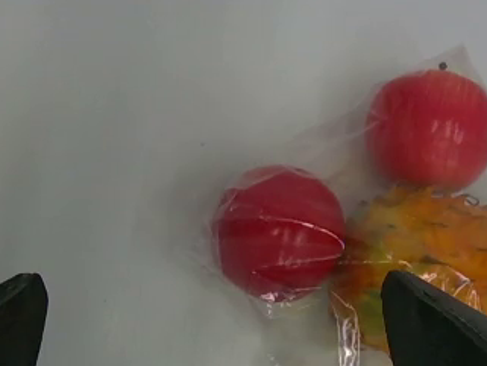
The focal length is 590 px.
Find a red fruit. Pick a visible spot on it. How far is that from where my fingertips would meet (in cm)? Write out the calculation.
Where the fingertips would meet: pixel (211, 288), depth ≈ 14.9 cm
Red fruit: pixel (279, 222), depth ≈ 30.4 cm
Forward = object depth - fingertip depth = 30.4 - 14.9 = 15.5 cm
Right of the fingertips ≈ 3.6 cm
Down from the fingertips ≈ -1.4 cm
Straight-line distance = sqrt(forward^2 + right^2 + down^2) = sqrt(15.5^2 + 3.6^2 + (-1.4)^2) = 16.0 cm
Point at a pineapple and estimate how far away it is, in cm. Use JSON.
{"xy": [454, 242], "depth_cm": 30.2}
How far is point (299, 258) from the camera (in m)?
0.307
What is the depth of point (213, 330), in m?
0.365
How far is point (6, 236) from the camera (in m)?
0.351
